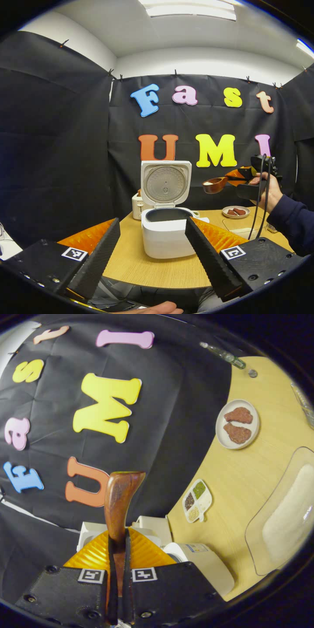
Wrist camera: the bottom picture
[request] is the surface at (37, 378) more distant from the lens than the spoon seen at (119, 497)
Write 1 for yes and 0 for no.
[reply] 1
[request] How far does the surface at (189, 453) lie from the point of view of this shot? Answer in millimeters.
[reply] ~688 millimeters
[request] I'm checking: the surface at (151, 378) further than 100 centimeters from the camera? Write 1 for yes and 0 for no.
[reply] 0
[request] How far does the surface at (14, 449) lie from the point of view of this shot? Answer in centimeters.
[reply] ~52.6 centimeters
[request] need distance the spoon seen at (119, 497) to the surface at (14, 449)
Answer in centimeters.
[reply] ~96.5 centimeters
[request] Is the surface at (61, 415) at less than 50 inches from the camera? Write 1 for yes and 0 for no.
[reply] 1
